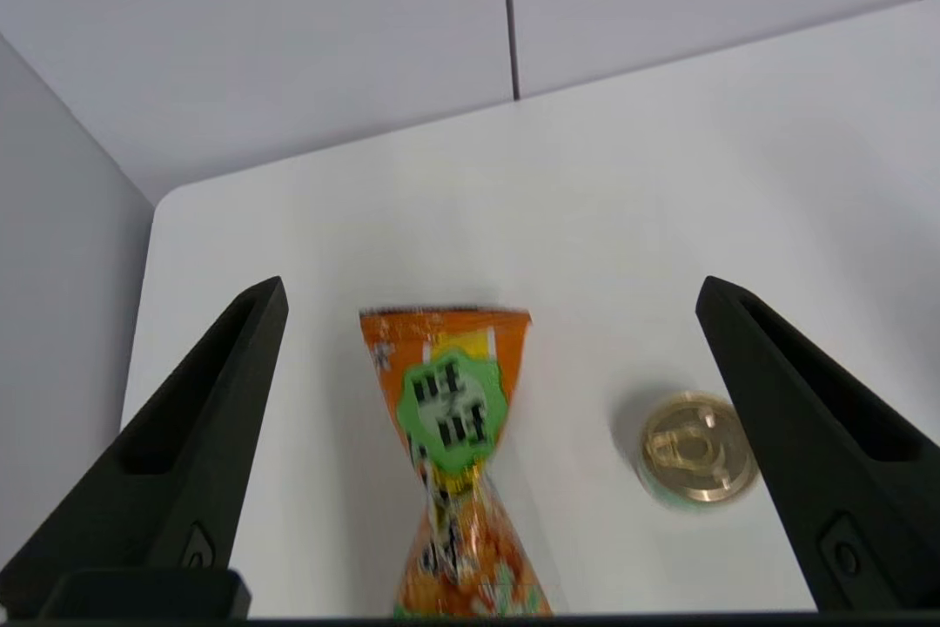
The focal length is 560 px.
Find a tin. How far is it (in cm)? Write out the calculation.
Position in the image: (696, 448)
Opposite edges: (667, 398), (711, 505)
Span in pixels = √((711 − 667)² + (505 − 398)²) = 116 px
Actual span ≈ 6.2 cm
Depth = focal length × actual span / span in pixels = 560 × 6.2 / 116 = 29.9 cm
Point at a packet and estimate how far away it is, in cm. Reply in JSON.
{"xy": [453, 443], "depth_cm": 29.8}
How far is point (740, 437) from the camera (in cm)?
31.5
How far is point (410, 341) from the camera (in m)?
0.325
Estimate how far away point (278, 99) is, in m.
0.509
